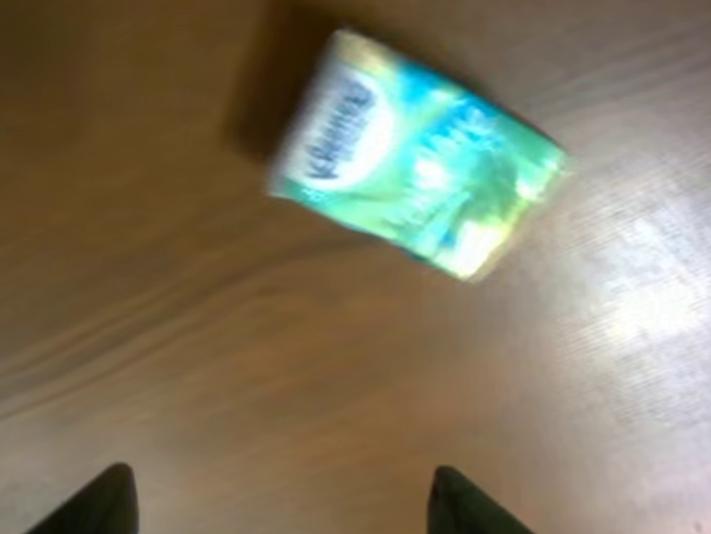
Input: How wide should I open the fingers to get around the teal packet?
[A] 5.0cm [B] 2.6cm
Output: A
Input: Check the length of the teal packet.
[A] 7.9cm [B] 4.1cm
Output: A
